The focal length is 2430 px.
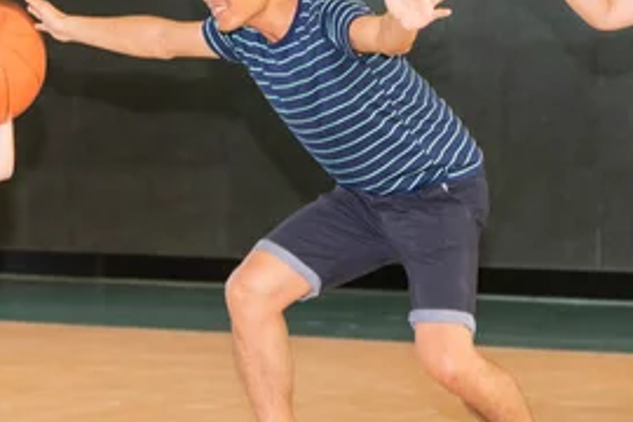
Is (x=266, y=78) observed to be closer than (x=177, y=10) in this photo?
Yes

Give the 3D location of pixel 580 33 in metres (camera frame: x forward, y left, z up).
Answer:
(13.61, -1.48, 0.99)

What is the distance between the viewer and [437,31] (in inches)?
558

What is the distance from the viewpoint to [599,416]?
805 centimetres

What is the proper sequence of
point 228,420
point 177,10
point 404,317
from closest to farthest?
point 228,420 < point 404,317 < point 177,10

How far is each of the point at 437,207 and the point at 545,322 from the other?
6.28 m

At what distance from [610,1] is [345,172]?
896 millimetres

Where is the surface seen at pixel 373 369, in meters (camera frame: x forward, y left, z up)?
(9.64, -0.23, -0.62)

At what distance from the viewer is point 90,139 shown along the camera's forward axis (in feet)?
51.3

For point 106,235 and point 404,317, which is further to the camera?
point 106,235

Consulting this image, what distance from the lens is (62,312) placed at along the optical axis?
1295 cm

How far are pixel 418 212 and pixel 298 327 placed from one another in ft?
19.9

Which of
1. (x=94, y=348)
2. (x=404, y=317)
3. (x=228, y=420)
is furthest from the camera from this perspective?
(x=404, y=317)

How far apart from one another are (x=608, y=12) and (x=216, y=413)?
2390mm

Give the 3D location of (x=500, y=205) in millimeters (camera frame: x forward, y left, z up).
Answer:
(13960, -1055, 34)

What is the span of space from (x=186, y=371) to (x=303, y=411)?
4.68 feet

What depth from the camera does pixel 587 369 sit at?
961cm

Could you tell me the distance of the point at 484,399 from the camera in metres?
5.88

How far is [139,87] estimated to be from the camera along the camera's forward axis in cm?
1540

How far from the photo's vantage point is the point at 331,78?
585 cm

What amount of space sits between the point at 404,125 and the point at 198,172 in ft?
30.3

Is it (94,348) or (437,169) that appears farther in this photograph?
(94,348)

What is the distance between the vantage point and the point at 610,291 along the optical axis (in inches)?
536
